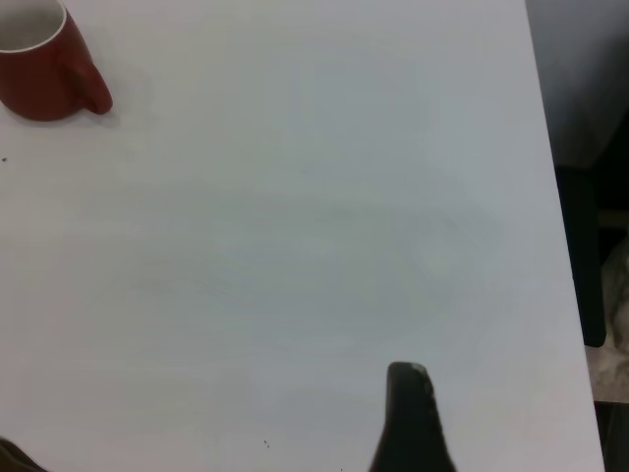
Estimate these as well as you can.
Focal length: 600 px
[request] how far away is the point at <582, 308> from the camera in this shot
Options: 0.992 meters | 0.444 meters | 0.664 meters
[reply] 0.664 meters
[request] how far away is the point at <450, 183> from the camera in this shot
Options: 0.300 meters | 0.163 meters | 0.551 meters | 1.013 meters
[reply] 0.551 meters
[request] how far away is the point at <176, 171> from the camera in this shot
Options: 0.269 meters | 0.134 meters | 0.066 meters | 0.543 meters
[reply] 0.543 meters
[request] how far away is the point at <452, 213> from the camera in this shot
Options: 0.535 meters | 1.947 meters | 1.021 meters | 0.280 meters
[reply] 0.535 meters
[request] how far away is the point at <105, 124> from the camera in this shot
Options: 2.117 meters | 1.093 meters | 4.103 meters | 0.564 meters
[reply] 0.564 meters
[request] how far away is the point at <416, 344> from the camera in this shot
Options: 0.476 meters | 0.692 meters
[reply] 0.476 meters
